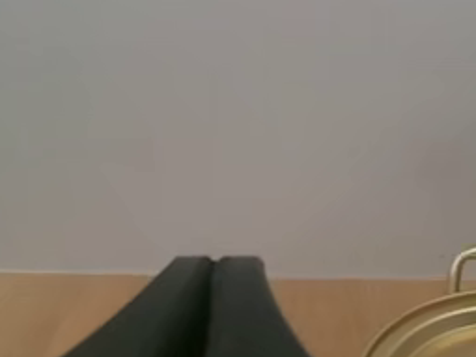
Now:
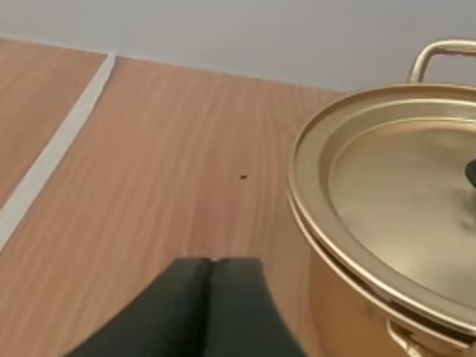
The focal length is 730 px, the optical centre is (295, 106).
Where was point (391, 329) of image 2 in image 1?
out of view
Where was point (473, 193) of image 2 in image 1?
out of view
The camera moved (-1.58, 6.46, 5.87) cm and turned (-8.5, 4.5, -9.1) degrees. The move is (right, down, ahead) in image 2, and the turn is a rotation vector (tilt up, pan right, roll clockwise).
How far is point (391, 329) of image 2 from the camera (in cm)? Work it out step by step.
In image 1: out of view, so can't triangulate
Depth by eye ≈ 24.0 cm
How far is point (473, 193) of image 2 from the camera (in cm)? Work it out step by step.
In image 1: out of view, so can't triangulate
Depth by eye ≈ 27.8 cm
